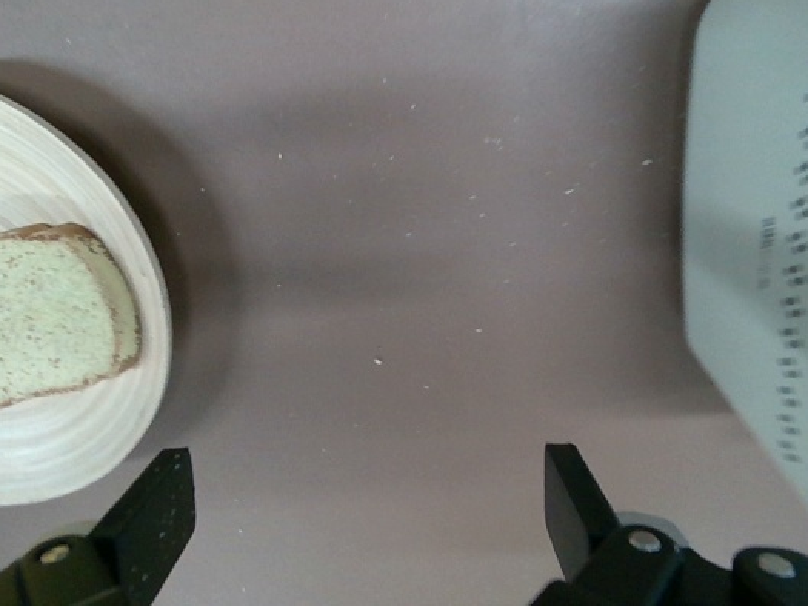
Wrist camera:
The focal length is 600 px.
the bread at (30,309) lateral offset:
left: 224mm
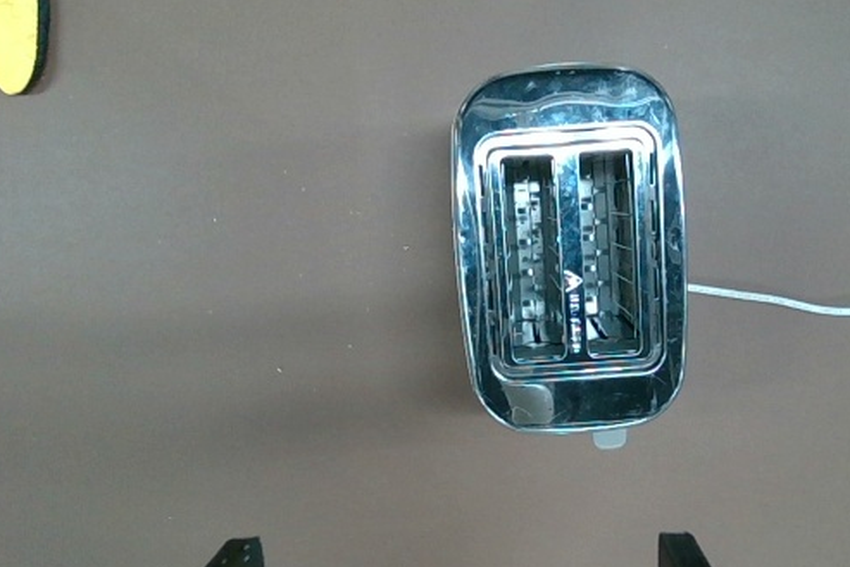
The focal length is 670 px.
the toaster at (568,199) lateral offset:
right: 55mm
